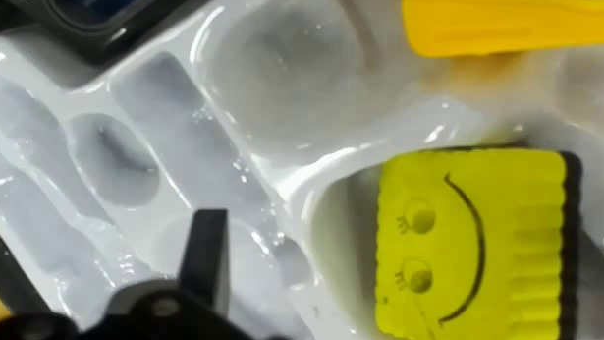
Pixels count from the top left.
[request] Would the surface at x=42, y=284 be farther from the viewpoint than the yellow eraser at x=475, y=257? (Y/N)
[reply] Y.
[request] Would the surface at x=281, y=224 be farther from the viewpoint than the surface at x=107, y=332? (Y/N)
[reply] Y.
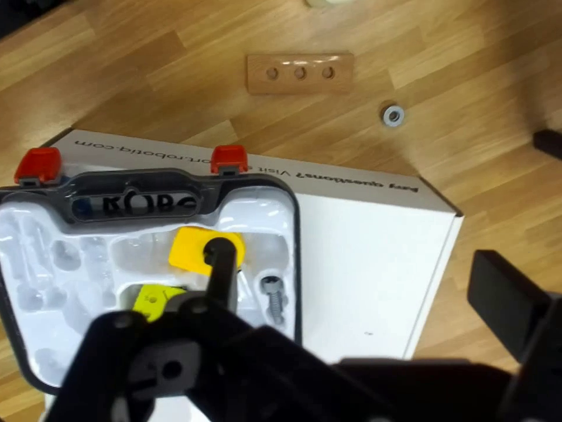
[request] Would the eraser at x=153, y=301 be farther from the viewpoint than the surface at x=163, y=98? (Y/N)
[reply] N.
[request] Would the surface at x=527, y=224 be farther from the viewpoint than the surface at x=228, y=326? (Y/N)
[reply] Y.
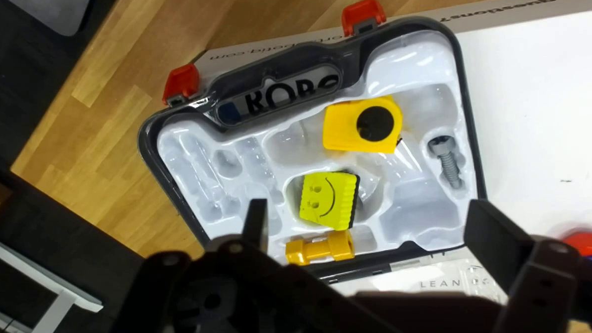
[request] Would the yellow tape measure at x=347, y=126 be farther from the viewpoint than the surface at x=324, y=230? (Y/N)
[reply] N.
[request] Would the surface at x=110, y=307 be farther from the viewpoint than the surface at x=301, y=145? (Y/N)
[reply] Y.
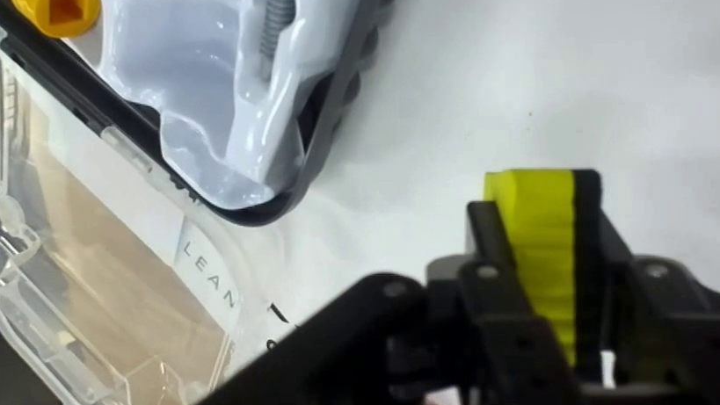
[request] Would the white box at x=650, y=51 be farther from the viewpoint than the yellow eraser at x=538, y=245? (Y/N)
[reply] Y.
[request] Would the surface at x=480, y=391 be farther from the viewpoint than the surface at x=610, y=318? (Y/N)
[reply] N.
